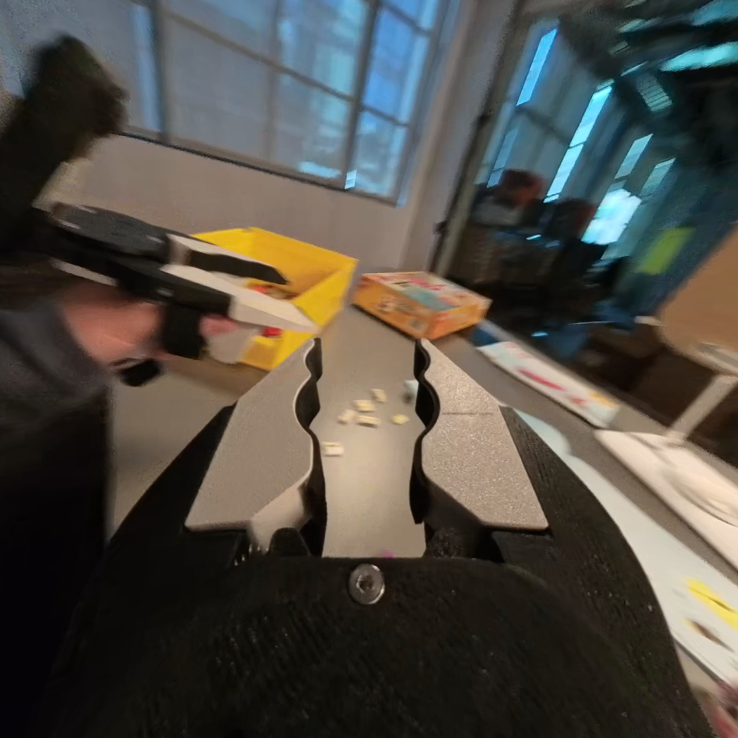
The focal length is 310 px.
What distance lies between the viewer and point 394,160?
10.729 ft

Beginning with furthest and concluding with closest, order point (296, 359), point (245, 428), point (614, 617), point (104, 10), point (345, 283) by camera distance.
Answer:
point (104, 10)
point (345, 283)
point (296, 359)
point (245, 428)
point (614, 617)

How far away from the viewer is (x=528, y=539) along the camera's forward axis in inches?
2.37

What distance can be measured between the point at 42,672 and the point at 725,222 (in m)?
6.228

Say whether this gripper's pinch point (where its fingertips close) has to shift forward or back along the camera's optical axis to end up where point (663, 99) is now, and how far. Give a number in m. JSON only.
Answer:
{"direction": "forward", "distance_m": 3.730}

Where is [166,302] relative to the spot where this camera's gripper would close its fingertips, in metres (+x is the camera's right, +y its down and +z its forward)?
(-0.120, -0.026, 0.031)

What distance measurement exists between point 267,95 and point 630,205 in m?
5.239

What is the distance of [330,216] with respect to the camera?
3119 mm

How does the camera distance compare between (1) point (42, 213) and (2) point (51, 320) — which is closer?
(1) point (42, 213)

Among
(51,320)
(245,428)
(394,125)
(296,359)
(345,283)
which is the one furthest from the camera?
(394,125)

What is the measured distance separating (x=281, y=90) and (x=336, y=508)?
3.255 m

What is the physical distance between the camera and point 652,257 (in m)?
4.353

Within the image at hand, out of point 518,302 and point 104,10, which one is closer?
point 104,10

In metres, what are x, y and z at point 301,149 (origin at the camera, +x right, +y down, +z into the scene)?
(-0.600, -1.941, 2.737)

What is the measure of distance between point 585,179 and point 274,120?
194.21 inches

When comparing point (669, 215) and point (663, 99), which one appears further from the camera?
point (669, 215)

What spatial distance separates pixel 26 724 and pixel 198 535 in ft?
0.669

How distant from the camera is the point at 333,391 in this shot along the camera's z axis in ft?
1.286

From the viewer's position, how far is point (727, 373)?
35.8 cm

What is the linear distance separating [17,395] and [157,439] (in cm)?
10.2

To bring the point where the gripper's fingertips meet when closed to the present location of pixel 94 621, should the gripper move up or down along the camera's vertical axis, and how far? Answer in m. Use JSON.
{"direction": "down", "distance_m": 0.054}

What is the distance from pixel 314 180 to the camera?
292.7cm

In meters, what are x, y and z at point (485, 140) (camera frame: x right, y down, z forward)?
(1.205, -2.368, 3.208)

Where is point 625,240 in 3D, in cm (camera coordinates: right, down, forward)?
(388.5, -194.4, 469.6)

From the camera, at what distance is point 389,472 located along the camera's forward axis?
0.304 m

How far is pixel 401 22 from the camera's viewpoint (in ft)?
8.634

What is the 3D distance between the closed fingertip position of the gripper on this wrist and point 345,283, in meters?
0.431
